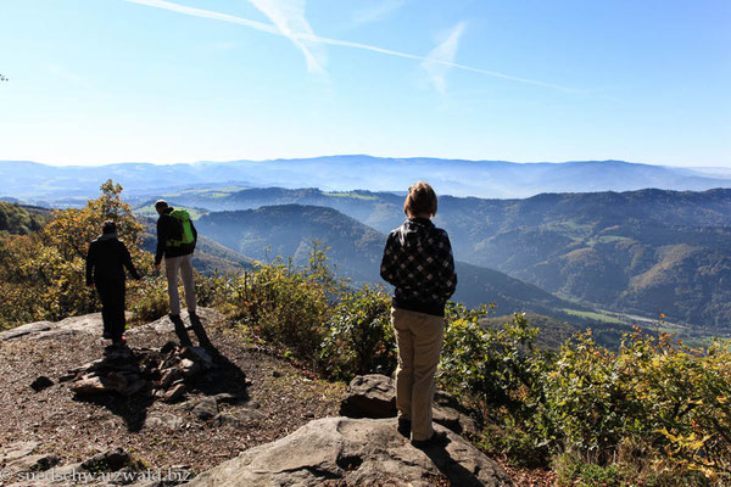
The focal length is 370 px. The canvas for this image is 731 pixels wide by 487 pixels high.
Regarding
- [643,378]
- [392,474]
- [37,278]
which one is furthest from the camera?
[37,278]

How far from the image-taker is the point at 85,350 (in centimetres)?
763

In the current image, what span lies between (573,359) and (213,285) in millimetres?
10603

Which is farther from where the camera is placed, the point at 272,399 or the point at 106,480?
the point at 272,399

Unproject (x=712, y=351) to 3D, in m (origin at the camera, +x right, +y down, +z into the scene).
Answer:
(4.16, 1.29, 4.49)

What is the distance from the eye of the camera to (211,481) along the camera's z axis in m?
3.61

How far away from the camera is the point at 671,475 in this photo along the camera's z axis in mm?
3523

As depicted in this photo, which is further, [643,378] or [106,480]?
[643,378]

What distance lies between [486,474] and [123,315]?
7.39 m

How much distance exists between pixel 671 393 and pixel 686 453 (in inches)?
31.5

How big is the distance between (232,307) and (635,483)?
344 inches

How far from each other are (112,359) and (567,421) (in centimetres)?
695

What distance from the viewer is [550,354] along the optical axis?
19.2 ft

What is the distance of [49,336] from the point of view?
27.3 ft

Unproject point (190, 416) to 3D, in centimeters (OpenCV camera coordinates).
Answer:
(-251, 249, 538)

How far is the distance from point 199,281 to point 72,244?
8.59 metres

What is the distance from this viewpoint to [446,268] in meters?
3.92

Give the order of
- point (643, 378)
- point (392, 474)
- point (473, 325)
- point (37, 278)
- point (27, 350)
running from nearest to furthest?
point (392, 474) < point (643, 378) < point (473, 325) < point (27, 350) < point (37, 278)

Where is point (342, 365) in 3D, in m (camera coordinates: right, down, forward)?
(-0.45, 2.46, 7.53)

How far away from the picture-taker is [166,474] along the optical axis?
412 centimetres

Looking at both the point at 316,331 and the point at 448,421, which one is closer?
the point at 448,421

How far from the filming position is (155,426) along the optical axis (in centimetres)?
510

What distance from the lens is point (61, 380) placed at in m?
6.16
